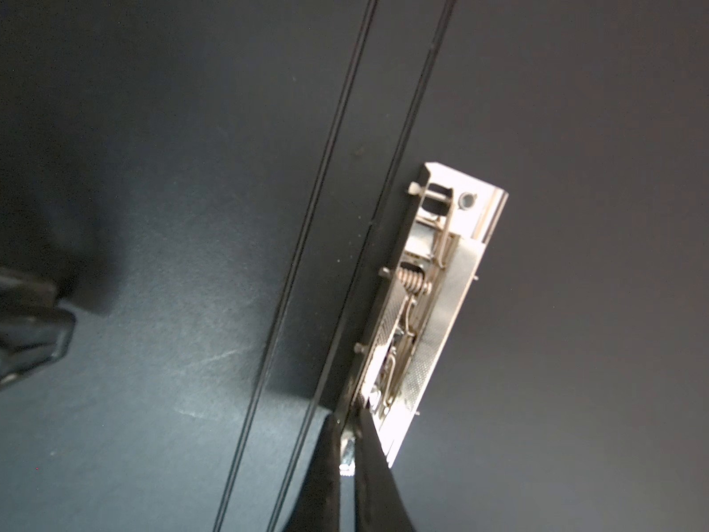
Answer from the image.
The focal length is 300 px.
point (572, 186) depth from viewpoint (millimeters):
97
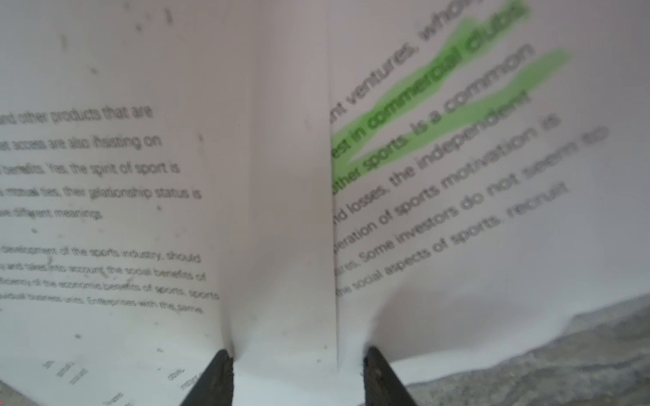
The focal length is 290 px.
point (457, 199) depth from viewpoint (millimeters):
70
